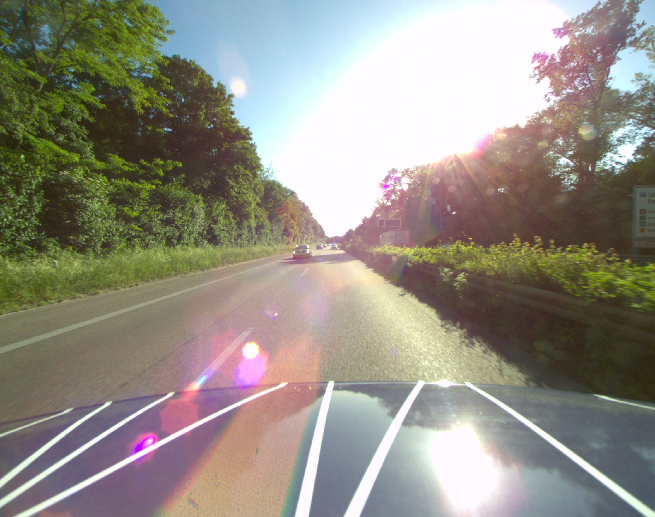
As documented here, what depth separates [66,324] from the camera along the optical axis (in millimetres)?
6246

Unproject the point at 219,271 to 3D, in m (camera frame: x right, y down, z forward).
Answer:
(-6.88, 0.81, 17.26)

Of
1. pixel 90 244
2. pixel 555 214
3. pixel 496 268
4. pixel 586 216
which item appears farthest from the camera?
pixel 555 214

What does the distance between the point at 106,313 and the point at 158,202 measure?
14.7 meters

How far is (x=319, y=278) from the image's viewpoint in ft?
41.0

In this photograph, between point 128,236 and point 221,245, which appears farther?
point 221,245

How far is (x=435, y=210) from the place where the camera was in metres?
59.3

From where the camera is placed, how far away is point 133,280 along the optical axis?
11.3 m

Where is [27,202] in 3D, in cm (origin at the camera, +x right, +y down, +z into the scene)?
(-1259, -238, 1132)

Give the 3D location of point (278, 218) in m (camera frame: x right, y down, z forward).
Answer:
(-10.82, -9.00, 58.98)

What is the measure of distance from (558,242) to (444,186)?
4149 centimetres

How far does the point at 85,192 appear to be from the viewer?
1342cm

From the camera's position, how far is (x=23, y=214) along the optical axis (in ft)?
35.7

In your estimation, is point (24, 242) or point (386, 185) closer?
point (24, 242)

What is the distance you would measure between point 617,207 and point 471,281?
18502 mm

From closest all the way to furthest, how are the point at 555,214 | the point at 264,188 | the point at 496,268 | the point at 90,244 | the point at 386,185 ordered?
the point at 496,268 → the point at 90,244 → the point at 555,214 → the point at 264,188 → the point at 386,185

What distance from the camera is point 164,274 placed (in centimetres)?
1323

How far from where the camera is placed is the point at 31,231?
36.6 ft

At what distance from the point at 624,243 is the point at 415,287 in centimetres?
1827

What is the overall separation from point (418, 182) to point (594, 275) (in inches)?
2803

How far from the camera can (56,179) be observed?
42.3ft

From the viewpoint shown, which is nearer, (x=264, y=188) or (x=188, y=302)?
(x=188, y=302)

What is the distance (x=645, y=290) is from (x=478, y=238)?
1384 inches
